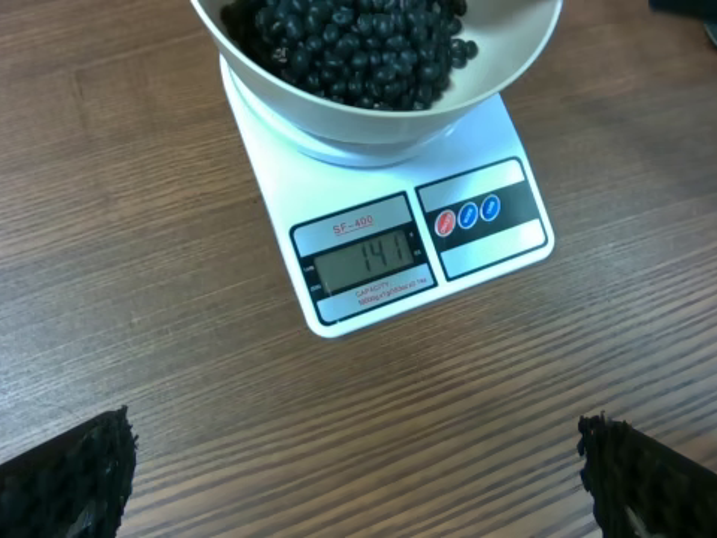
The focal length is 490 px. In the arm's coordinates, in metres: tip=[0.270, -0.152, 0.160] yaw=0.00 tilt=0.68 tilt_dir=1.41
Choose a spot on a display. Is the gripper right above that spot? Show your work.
Display: at (374, 256)
Where the gripper would land: (325, 399)
Gap right in the image ~ 0.023 m
Gap up in the image ~ 0.076 m
Image right, in the arm's axes = (cos(yaw), sin(yaw)) = (cos(0.00), sin(0.00)) = (1.000, 0.000)
Image up, in the arm's axes = (-sin(yaw), cos(yaw)) = (0.000, 1.000)
Move = gap right * image right + gap up * image up = 0.023 * (1.000, 0.000) + 0.076 * (0.000, 1.000) = (0.023, 0.076) m
Target = tip + move = (0.270, -0.152) + (0.023, 0.076) = (0.293, -0.076) m
Distance to move = sqrt(0.023**2 + 0.076**2) = 0.079 m
Lined up (within 0.02 m)? 0.079 >= 0.02, so no
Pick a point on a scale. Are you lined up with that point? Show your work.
Scale: at (410, 221)
Where the gripper would land: (325, 399)
Gap right in the image ~ 0.042 m
Gap up in the image ~ 0.095 m
Image right, in the arm's axes = (cos(yaw), sin(yaw)) = (cos(0.00), sin(0.00)) = (1.000, 0.000)
Image up, in the arm's axes = (-sin(yaw), cos(yaw)) = (0.000, 1.000)
Move = gap right * image right + gap up * image up = 0.042 * (1.000, 0.000) + 0.095 * (0.000, 1.000) = (0.042, 0.095) m
Target = tip + move = (0.270, -0.152) + (0.042, 0.095) = (0.312, -0.057) m
Distance to move = sqrt(0.042**2 + 0.095**2) = 0.104 m
Lined up (within 0.02 m)? 0.104 >= 0.02, so no
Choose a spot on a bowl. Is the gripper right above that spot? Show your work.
Bowl: at (510, 24)
Where the gripper would land: (325, 399)
Gap right in the image ~ 0.083 m
Gap up in the image ~ 0.185 m
Image right, in the arm's axes = (cos(yaw), sin(yaw)) = (cos(0.00), sin(0.00)) = (1.000, 0.000)
Image up, in the arm's axes = (-sin(yaw), cos(yaw)) = (0.000, 1.000)
Move = gap right * image right + gap up * image up = 0.083 * (1.000, 0.000) + 0.185 * (0.000, 1.000) = (0.083, 0.185) m
Target = tip + move = (0.270, -0.152) + (0.083, 0.185) = (0.353, 0.033) m
Distance to move = sqrt(0.083**2 + 0.185**2) = 0.203 m
Lined up (within 0.02 m)? 0.203 >= 0.02, so no
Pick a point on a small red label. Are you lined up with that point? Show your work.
Small red label: at (447, 217)
Where the gripper would land: (325, 399)
Gap right in the image ~ 0.064 m
Gap up in the image ~ 0.099 m
Image right, in the arm's axes = (cos(yaw), sin(yaw)) = (cos(0.00), sin(0.00)) = (1.000, 0.000)
Image up, in the arm's axes = (-sin(yaw), cos(yaw)) = (0.000, 1.000)
Move = gap right * image right + gap up * image up = 0.064 * (1.000, 0.000) + 0.099 * (0.000, 1.000) = (0.064, 0.099) m
Target = tip + move = (0.270, -0.152) + (0.064, 0.099) = (0.334, -0.053) m
Distance to move = sqrt(0.064**2 + 0.099**2) = 0.118 m
Lined up (within 0.02 m)? 0.118 >= 0.02, so no
